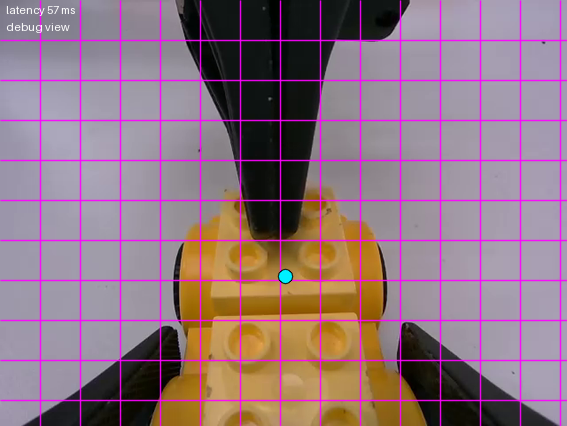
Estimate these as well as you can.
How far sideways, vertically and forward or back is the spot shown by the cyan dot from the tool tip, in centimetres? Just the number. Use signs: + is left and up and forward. 0.0, 2.5, -0.4
